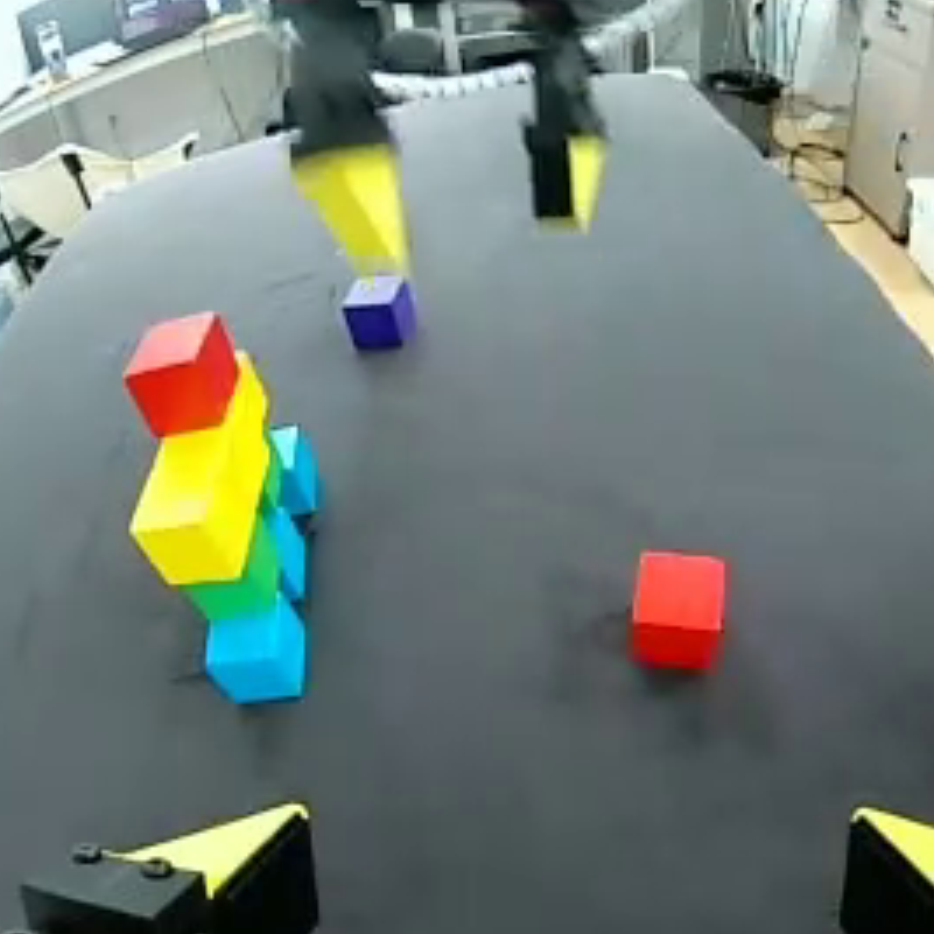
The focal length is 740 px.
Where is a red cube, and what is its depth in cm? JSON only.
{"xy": [676, 585], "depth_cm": 25.9}
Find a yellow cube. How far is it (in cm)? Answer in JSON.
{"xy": [204, 484], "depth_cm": 22.0}
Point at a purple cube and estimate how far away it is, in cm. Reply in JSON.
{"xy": [383, 316], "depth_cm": 38.6}
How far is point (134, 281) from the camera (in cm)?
49.9
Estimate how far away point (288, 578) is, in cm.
28.7
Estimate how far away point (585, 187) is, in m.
0.265
